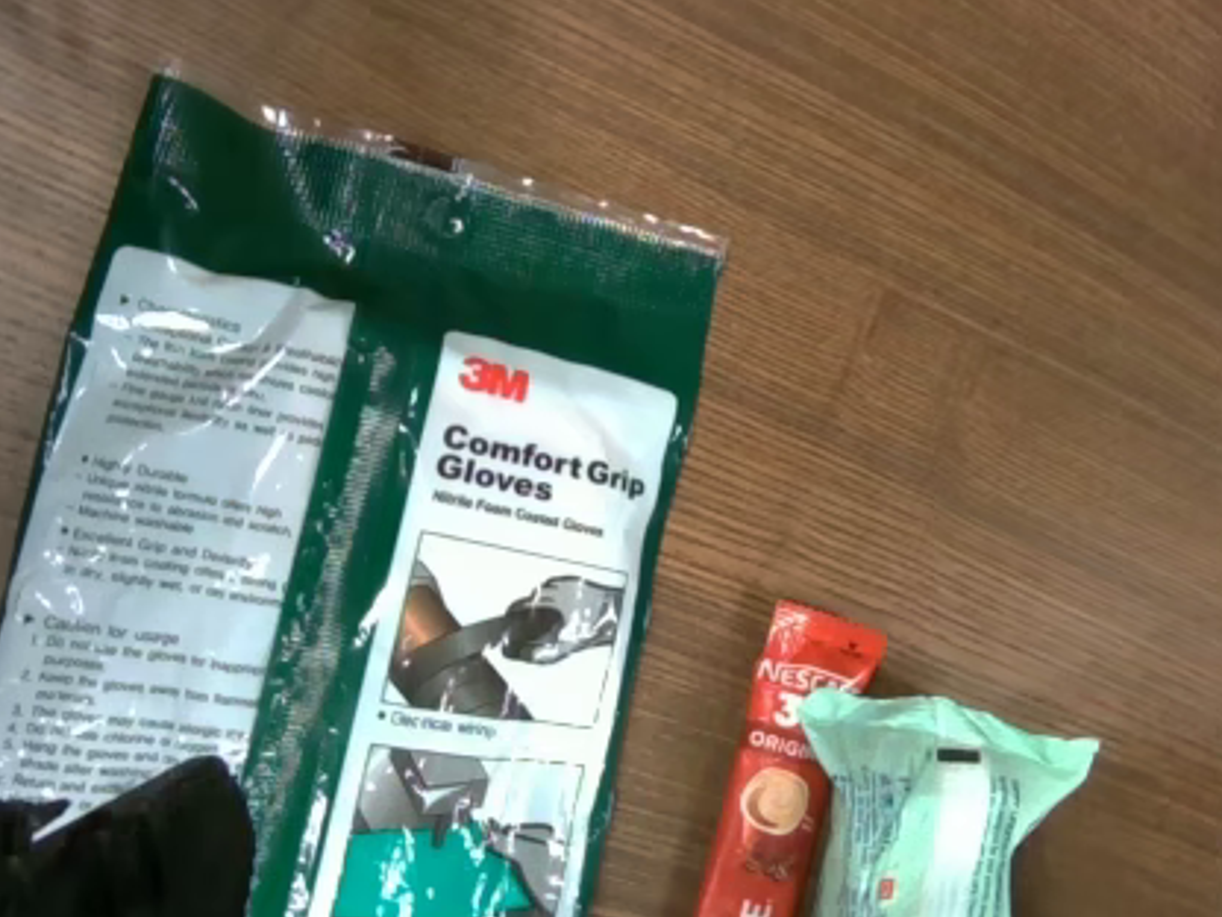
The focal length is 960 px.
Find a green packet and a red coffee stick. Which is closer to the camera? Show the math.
Green packet: at (371, 415), depth ≈ 21.2 cm
Red coffee stick: at (821, 648), depth ≈ 25.2 cm
Comparison: 21.2 < 25.2
Answer: green packet
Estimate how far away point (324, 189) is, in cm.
22.1
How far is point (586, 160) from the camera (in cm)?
24.7
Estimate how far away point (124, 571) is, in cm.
19.5
